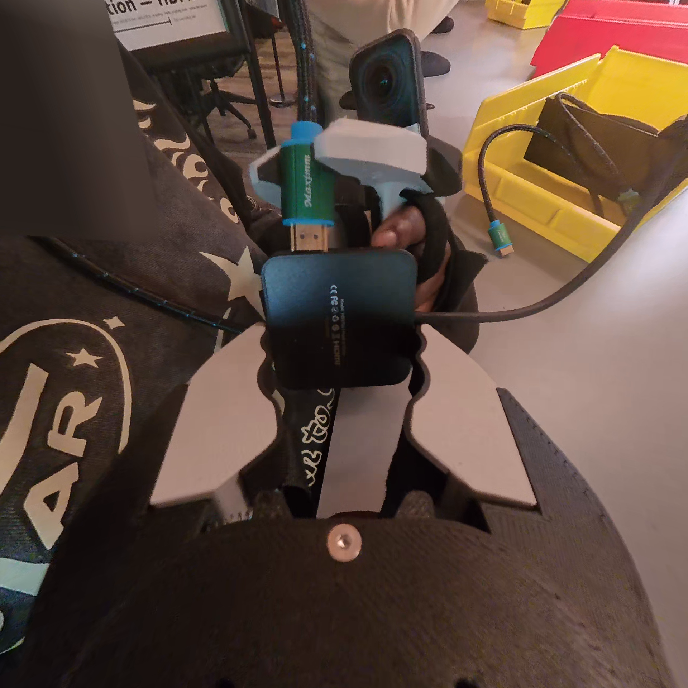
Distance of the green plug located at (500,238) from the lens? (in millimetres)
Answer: Around 330 mm.
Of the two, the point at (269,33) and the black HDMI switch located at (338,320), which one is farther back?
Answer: The farther one is the point at (269,33).
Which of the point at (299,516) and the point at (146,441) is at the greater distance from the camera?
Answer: The point at (299,516).
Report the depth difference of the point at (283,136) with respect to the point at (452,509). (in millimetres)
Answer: by 2064 mm
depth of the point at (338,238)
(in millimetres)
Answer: The depth is 159 mm.
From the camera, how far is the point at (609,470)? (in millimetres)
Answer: Depth: 213 mm.
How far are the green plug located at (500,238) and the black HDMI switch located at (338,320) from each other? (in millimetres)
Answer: I'd say 299 mm.
